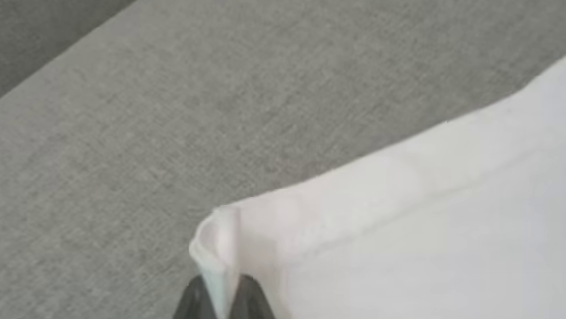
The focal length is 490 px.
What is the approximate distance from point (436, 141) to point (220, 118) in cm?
5.7

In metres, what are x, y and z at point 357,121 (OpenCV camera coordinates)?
(0.020, -0.009, 0.139)

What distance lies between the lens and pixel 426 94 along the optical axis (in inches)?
5.67

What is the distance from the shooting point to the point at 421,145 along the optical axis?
0.13 m

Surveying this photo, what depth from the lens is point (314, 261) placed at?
0.11 m

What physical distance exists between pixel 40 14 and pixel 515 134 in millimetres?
228

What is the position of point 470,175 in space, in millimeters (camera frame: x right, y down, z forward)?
(45, 4, 126)

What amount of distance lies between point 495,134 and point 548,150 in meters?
0.01

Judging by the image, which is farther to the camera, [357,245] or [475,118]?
[475,118]

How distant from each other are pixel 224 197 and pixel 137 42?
67 millimetres

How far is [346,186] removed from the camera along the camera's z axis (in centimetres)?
12.3

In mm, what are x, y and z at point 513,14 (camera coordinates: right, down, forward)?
(66, -41, 161)

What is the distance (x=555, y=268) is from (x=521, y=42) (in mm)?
71

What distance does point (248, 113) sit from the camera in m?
0.14

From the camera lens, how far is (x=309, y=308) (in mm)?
106

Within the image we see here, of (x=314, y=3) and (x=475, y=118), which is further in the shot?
(x=314, y=3)

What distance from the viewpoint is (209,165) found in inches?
5.18

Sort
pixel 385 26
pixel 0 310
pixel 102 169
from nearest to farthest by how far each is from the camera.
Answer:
1. pixel 0 310
2. pixel 102 169
3. pixel 385 26

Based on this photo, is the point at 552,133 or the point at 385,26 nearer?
the point at 552,133

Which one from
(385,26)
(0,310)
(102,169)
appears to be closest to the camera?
(0,310)

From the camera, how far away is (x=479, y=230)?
0.12 meters

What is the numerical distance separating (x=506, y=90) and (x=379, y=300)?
0.238ft

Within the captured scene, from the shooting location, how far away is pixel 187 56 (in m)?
0.16
